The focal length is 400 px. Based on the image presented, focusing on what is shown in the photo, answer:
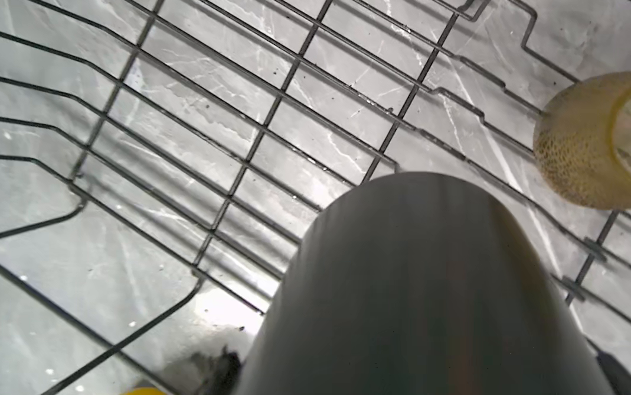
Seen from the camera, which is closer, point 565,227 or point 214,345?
point 565,227

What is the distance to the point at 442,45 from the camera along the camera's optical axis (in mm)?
255

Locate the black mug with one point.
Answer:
(405,329)

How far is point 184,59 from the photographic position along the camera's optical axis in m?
0.32

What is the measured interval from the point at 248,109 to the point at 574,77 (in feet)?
0.75

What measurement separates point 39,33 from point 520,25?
363 mm

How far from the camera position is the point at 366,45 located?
0.888 ft

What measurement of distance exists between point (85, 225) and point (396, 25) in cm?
27.5

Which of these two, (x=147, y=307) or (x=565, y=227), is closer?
(x=565, y=227)

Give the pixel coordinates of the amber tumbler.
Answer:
[625, 138]

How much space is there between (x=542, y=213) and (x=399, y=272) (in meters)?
0.21

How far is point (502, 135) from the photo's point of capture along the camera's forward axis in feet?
0.81

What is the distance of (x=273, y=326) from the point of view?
8.4 centimetres

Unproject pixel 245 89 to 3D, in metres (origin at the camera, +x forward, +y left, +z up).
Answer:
(0.301, 0.047, 0.074)

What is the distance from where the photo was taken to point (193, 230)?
1.071 ft

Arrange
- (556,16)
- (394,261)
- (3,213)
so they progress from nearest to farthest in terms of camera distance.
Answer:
1. (394,261)
2. (556,16)
3. (3,213)

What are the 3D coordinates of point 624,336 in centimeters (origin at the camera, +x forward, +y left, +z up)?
(23.4, -20.3, -8.9)

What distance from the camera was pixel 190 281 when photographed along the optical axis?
332 millimetres

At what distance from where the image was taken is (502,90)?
9.64 inches
